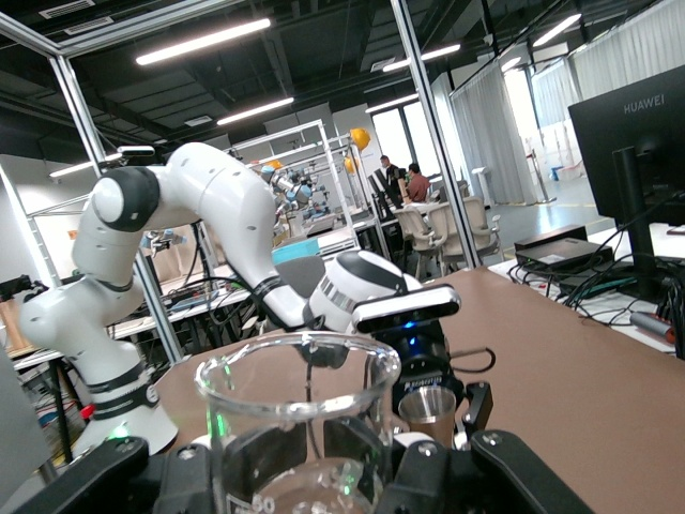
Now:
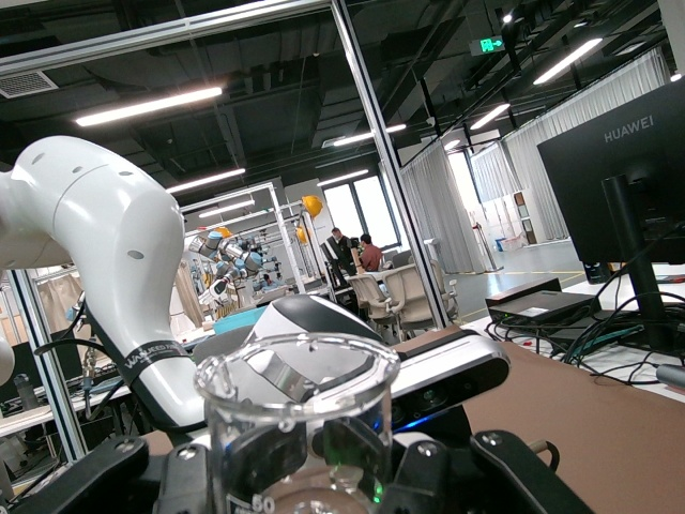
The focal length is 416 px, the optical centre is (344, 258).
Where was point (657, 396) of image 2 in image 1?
[626, 337]
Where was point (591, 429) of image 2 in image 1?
[563, 359]
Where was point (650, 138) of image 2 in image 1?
[660, 115]
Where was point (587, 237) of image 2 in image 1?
[604, 194]
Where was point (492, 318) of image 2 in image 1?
[518, 261]
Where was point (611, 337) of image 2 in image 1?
[610, 286]
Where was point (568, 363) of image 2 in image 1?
[568, 306]
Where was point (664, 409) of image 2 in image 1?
[623, 347]
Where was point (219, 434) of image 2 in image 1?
on the gripper
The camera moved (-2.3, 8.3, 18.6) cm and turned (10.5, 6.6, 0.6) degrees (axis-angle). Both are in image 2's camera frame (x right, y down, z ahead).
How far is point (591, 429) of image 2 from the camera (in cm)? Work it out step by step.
Same point in image 1: (563, 359)
Lens distortion: small
Without the rotation = (563, 359) rotated by (-10.5, -6.6, -0.6) degrees = (518, 434)
Parallax in x = 518 − 591 = -73 px
Pixels from centre = 518 − 344 = 174 px
Depth = (focal length × move right − pixels from centre × move ahead) / parallax = (416 × (-2.3) − 174 × 18.6) / (-73) = (-956.8 − 3236.4) / (-73) = -4193.2 / (-73) = 57.4 cm
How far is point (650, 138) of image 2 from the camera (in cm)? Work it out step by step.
Same point in image 1: (660, 115)
Lens distortion: small
Without the rotation = (660, 115) rotated by (-10.5, -6.6, -0.6) degrees = (578, 201)
Parallax in x = 578 − 650 = -72 px
Pixels from centre = 578 − 344 = 234 px
Depth = (focal length × move right − pixels from centre × move ahead) / parallax = (416 × (-2.3) − 234 × 18.6) / (-72) = (-956.8 − 4352.4) / (-72) = -5309.2 / (-72) = 73.7 cm
